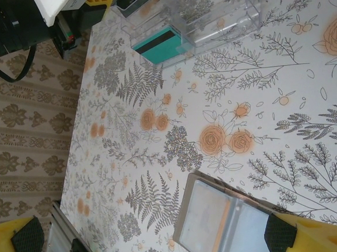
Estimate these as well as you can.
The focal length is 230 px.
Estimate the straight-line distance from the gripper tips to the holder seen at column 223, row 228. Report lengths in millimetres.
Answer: 205 millimetres
